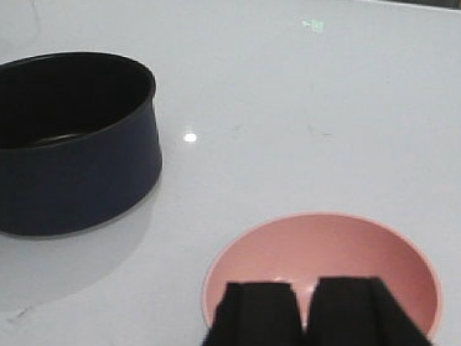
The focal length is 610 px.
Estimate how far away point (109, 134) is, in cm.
44.6
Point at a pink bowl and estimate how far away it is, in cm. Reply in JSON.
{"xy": [300, 248], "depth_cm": 40.3}
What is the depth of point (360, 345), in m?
0.095
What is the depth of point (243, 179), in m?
0.536
